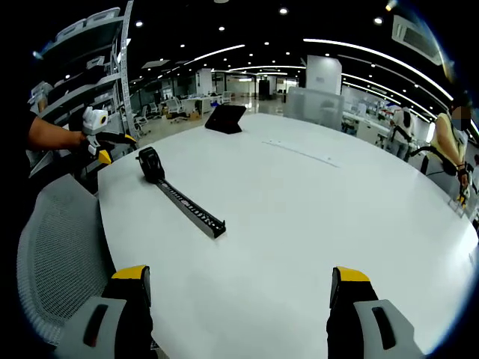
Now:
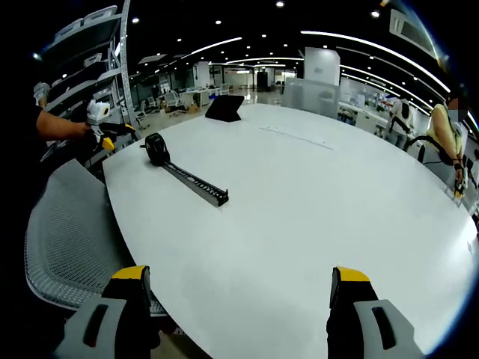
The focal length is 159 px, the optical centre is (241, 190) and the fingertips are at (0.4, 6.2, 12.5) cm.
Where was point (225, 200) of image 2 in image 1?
[222, 231]
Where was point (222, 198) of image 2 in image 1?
[218, 229]
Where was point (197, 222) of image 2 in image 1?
[192, 248]
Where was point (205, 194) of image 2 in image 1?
[200, 223]
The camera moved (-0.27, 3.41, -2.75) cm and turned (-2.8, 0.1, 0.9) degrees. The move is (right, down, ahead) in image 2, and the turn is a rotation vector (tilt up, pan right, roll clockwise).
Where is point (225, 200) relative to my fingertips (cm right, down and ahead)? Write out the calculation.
Same point in image 1: (222, 231)
Lens distortion: small
Corrected for the turn = (222, 231) rotated by (2.8, -0.1, -0.9) degrees = (223, 223)
Shift in y = 223 − 200 = 23 px
Pixels from centre = 223 − 190 = 33 px
Depth = (focal length × move down − pixels from centre × move ahead) ÷ shift = (159 × 3.41 − 33 × (-2.75)) ÷ 23 = (542.19 − (-90.75)) ÷ 23 = 632.94 ÷ 23 = 27.5 cm
Right of the camera ≈ -2.6 cm
Down from the camera ≈ 1.7 cm
From the fingertips = (right, down, depth) − fingertips = (-2.6, 1.7, 27.5) − (0.4, 6.2, 12.5) = (-3.0, -4.5, 15.0) cm
Would closing now pinch that exact spot? no
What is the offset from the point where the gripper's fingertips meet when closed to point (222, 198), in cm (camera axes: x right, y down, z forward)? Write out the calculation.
Same point in image 1: (218, 229)
Lens distortion: small
Corrected for the turn = (218, 229) rotated by (2.8, -0.1, -0.9) degrees = (219, 221)
Shift in y = 221 − 198 = 23 px
Pixels from centre = 221 − 190 = 31 px
Depth = (focal length × move down − pixels from centre × move ahead) ÷ shift = (159 × 3.41 − 31 × (-2.75)) ÷ 23 = (542.19 − (-85.25)) ÷ 23 = 627.44 ÷ 23 = 27.3 cm
Right of the camera = (x − centre x) × depth ÷ focal length = (222 − 241) × 27.3 ÷ 159 = -3.3 cm
Down from the camera = (y − centre y) × depth ÷ focal length = (198 − 190) × 27.3 ÷ 159 = 1.4 cm
From the fingertips = (right, down, depth) − fingertips = (-3.3, 1.4, 27.3) − (0.4, 6.2, 12.5) = (-3.7, -4.8, 14.8) cm
Would closing now pinch that exact spot? no
